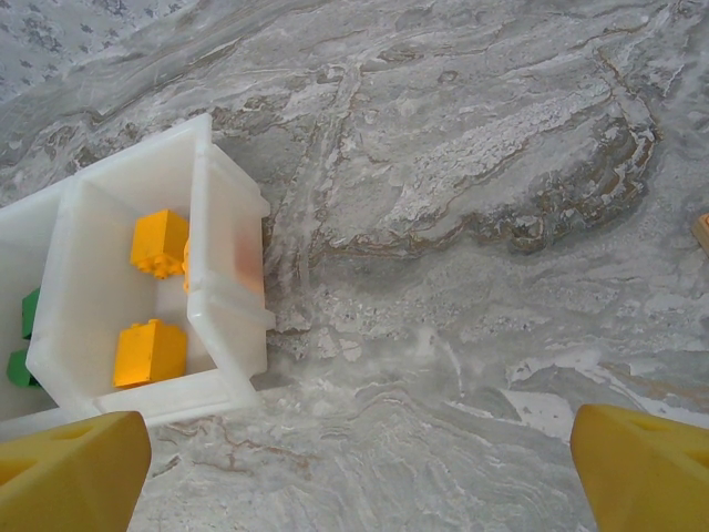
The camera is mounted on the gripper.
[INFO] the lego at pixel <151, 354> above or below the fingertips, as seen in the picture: above
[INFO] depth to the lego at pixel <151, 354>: 28.0 cm
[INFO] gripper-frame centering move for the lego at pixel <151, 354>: 13.4 cm to the left and 9.9 cm down
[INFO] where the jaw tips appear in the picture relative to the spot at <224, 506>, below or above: above
